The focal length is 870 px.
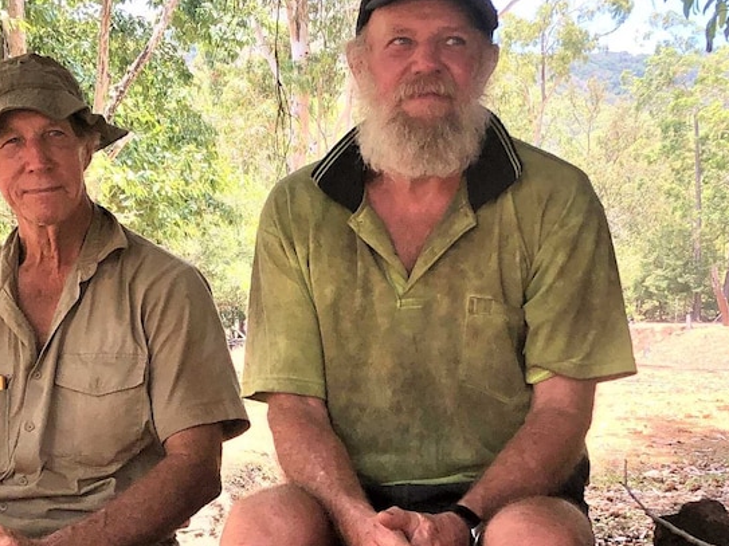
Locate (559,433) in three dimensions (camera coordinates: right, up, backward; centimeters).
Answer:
(38, -32, -171)

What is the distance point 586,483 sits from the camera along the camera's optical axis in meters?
1.90

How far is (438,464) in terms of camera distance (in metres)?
1.83

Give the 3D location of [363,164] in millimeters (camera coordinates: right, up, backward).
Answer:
(-3, 253, -2033)

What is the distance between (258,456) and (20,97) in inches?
264

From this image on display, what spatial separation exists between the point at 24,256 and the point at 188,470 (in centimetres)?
73

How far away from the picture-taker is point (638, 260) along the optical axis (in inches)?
381

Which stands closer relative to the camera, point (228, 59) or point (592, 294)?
point (592, 294)

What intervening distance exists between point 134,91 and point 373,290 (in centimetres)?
705

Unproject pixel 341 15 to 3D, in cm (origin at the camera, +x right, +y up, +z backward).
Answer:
(-24, 272, -921)

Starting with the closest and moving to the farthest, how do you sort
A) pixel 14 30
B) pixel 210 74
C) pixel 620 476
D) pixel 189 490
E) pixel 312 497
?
pixel 312 497 < pixel 189 490 < pixel 14 30 < pixel 620 476 < pixel 210 74

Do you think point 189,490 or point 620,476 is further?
point 620,476

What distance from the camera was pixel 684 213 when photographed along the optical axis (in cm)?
984

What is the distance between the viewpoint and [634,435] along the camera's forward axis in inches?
354

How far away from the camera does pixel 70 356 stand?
2.07 m

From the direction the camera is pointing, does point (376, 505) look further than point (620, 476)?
No

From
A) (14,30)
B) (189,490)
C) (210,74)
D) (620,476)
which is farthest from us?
(210,74)

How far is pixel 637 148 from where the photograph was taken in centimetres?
1054

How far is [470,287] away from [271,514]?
0.63 meters

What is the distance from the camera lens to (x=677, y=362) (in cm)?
967

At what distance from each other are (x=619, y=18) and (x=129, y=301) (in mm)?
10284

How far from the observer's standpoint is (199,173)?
8.98m

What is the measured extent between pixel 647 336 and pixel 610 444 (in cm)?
137
